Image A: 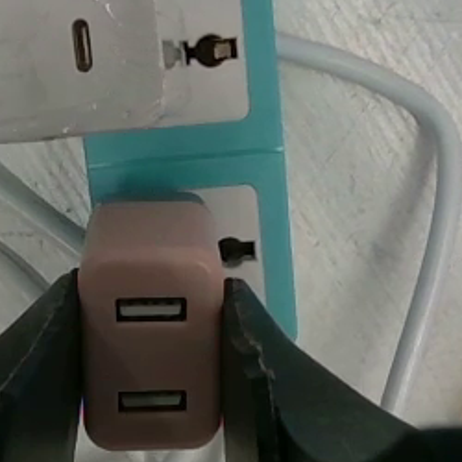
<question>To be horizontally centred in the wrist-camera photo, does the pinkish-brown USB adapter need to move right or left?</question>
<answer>right</answer>
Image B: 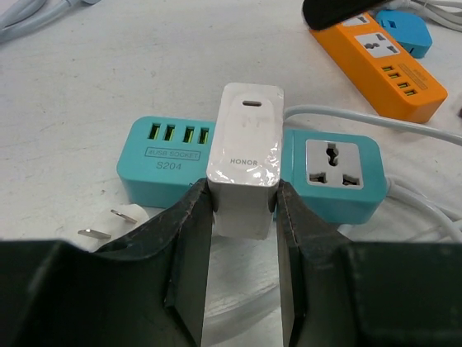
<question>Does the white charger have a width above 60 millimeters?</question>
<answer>No</answer>
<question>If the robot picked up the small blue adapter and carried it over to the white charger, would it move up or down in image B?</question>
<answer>down</answer>
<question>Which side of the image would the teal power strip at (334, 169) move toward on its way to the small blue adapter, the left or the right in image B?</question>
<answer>right</answer>
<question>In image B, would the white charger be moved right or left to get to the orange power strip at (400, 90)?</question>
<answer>right</answer>
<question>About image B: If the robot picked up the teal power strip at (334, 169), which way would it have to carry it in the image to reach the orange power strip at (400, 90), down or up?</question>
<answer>up</answer>
